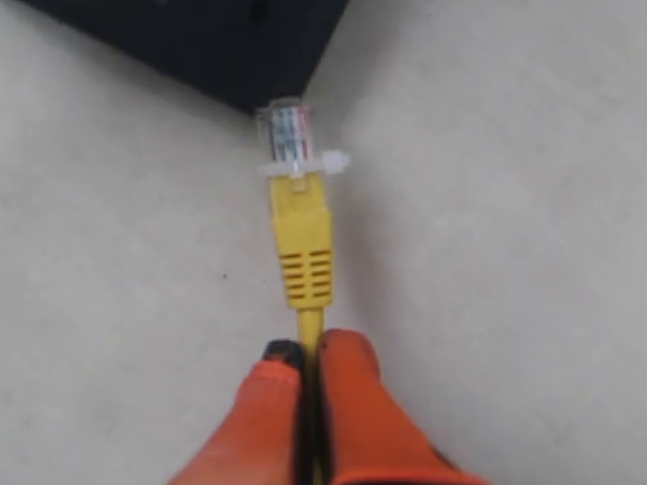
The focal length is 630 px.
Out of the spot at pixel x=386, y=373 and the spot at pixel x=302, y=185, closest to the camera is the spot at pixel x=302, y=185.
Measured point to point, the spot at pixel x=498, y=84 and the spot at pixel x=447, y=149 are 19 mm apart.
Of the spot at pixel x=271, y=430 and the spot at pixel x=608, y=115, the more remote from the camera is the spot at pixel x=608, y=115.
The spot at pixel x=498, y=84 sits 151 mm from the camera.
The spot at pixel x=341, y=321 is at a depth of 160 mm.
